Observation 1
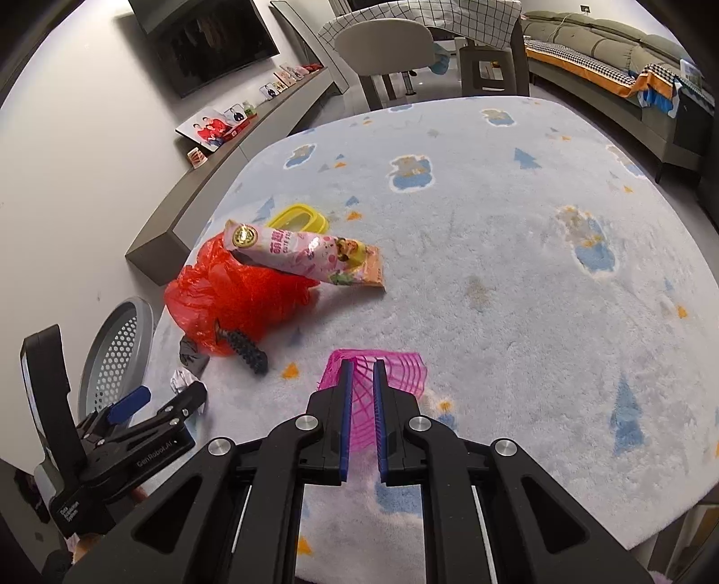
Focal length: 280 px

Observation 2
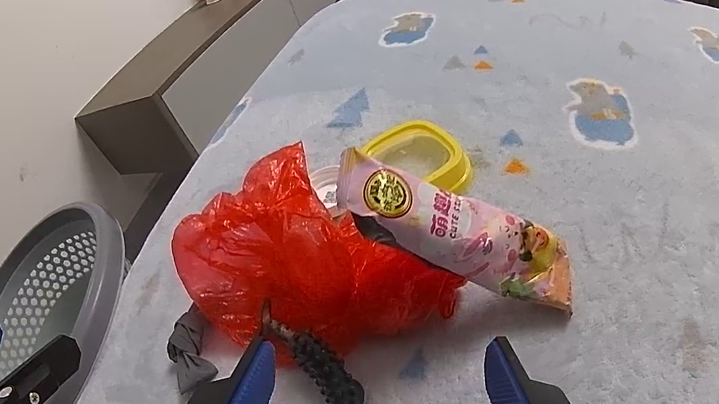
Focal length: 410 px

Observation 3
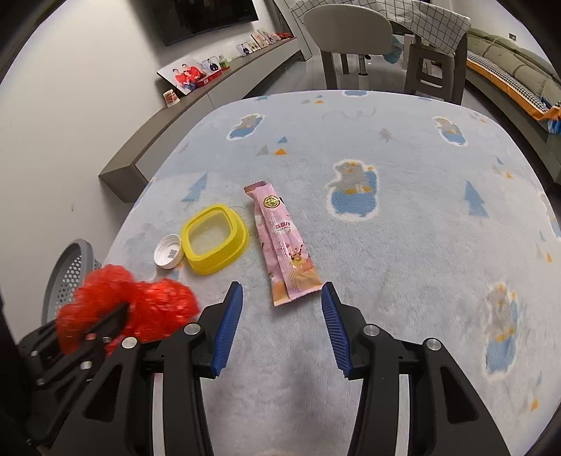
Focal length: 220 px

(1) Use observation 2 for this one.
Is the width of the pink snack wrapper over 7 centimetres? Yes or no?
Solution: no
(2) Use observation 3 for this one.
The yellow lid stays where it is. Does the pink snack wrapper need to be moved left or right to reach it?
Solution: left
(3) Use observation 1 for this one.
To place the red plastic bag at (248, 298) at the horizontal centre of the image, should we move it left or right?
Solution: right
